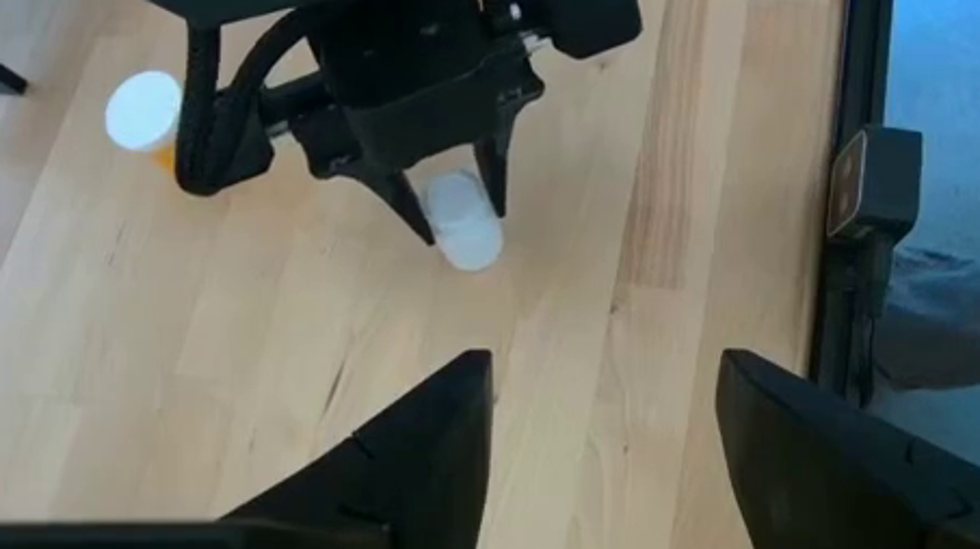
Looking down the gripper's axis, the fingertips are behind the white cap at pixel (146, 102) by 11.0 in.
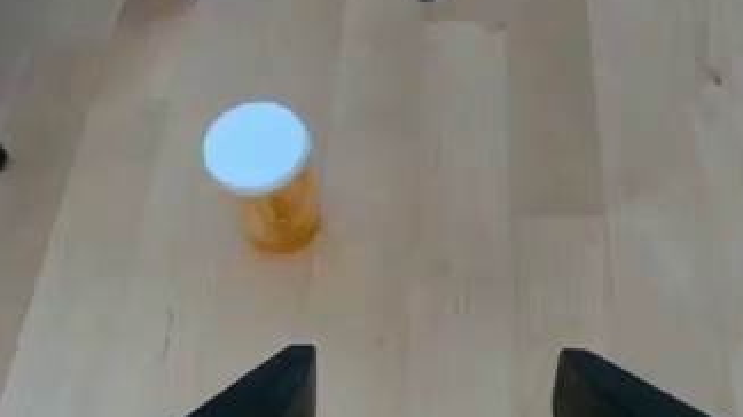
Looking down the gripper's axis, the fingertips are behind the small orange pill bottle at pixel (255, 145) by 8.7 in.
